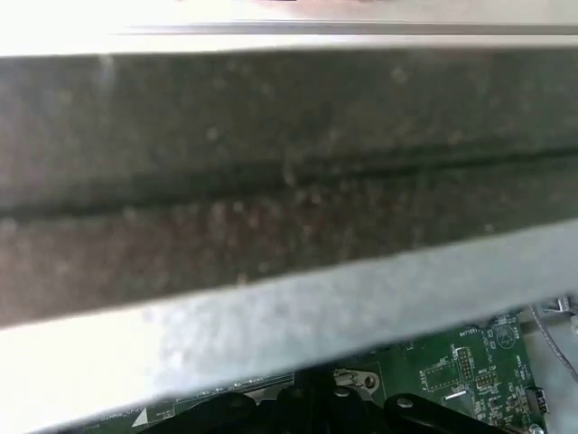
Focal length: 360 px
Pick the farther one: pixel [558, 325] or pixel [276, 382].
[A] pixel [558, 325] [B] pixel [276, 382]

A

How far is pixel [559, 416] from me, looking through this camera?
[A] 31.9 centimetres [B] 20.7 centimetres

B

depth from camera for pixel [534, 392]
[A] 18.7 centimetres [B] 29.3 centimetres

A

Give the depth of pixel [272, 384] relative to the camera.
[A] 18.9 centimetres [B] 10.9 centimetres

A

